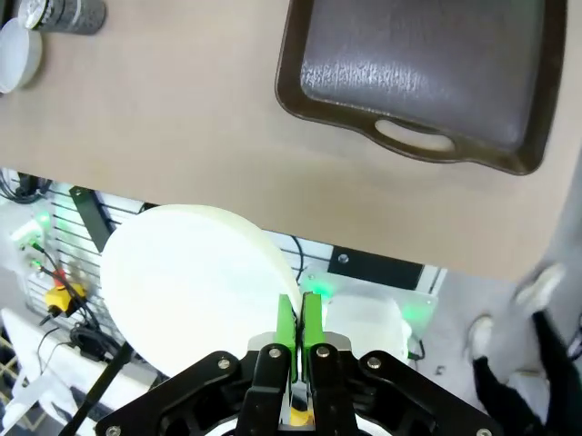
| range to pixel [312, 116] | 29.8cm |
| pixel [362, 322] distance from viewpoint | 49.4cm |
| pixel [540, 138] z-depth | 27.2cm |
| pixel [312, 116] ↔ pixel [159, 15] distance | 22.0cm |
